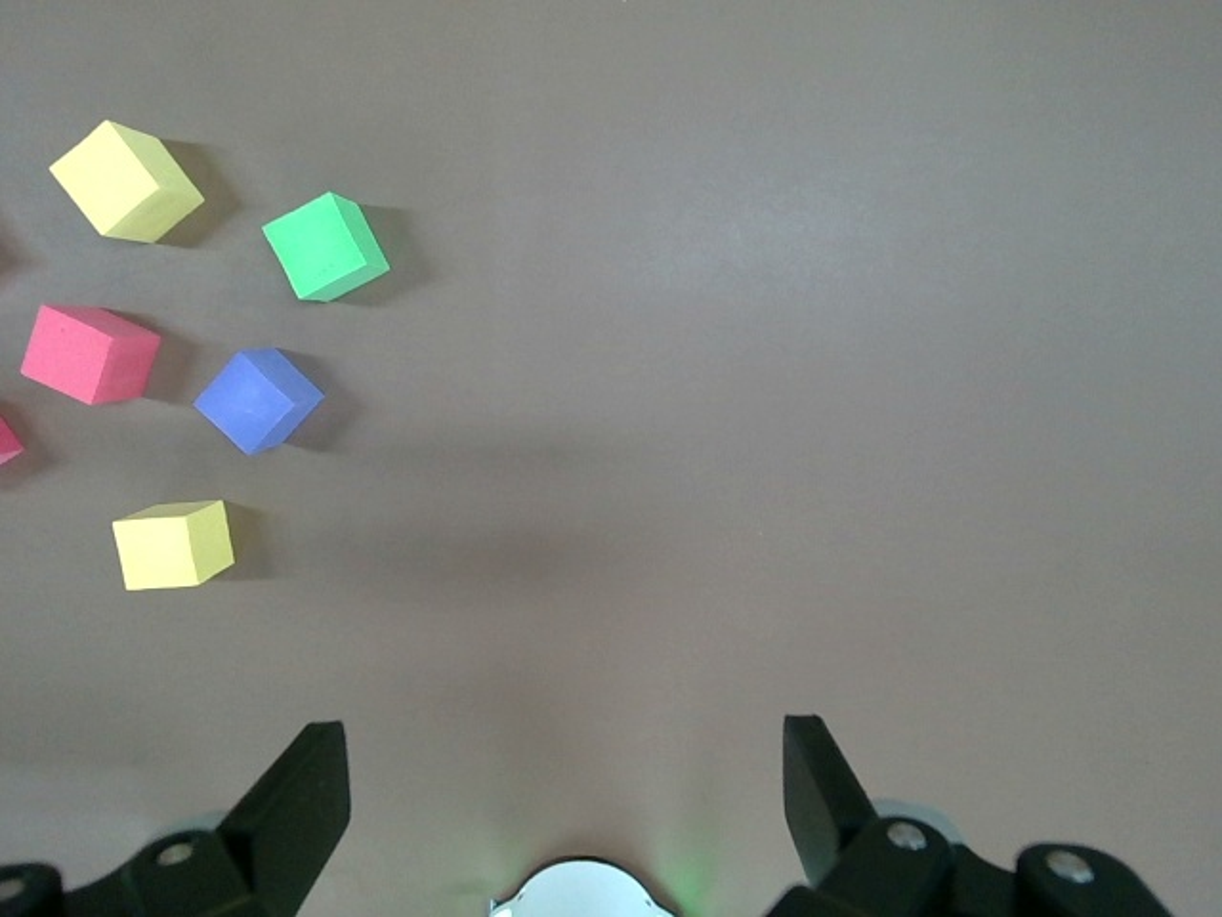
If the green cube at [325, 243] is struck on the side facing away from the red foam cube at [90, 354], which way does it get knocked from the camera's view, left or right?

left

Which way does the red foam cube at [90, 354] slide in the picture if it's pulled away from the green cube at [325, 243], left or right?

left

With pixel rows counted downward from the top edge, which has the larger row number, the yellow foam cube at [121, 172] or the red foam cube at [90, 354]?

the red foam cube

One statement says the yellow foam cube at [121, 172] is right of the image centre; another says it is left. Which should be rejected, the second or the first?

the first

